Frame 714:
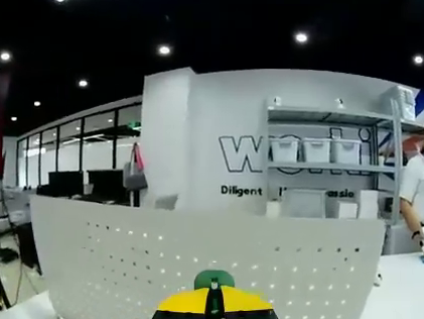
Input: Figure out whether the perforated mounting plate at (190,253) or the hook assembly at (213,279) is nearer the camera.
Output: hook assembly
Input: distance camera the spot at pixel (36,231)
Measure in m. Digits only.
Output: 0.38
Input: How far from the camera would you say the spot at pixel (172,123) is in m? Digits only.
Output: 2.69
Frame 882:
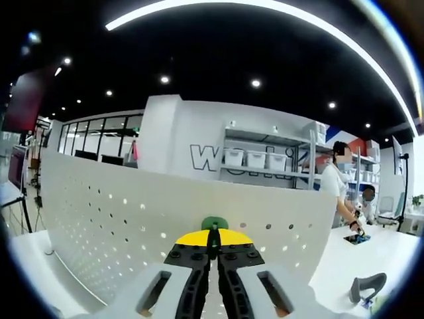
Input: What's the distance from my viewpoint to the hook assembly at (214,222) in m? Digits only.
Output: 0.12
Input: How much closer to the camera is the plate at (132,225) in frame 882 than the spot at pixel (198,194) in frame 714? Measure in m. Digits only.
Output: 2.67
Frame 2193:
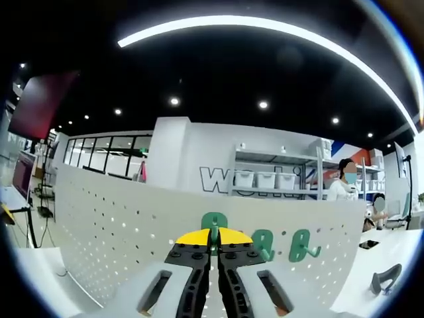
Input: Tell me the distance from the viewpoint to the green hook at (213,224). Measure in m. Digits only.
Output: 0.12
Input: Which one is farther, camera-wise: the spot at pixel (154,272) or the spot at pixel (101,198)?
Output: spot at pixel (101,198)
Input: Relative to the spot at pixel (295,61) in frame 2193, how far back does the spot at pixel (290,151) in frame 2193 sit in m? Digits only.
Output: 1.18
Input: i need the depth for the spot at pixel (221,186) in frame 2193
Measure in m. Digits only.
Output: 2.56
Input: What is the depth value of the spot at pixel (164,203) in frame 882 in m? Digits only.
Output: 0.13
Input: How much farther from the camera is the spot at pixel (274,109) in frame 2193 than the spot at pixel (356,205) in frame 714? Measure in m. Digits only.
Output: 0.85
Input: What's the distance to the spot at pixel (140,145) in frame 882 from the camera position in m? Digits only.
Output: 2.43
